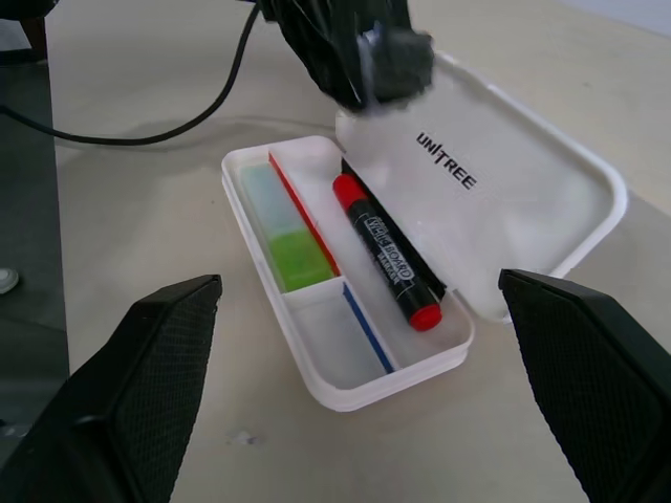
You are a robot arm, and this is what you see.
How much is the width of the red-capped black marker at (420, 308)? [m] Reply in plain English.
The red-capped black marker at (420, 308) measures 0.014 metres across.

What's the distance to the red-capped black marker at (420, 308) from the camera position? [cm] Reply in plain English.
Relative to the camera, the red-capped black marker at (420, 308) sits at a depth of 19.0 centimetres.

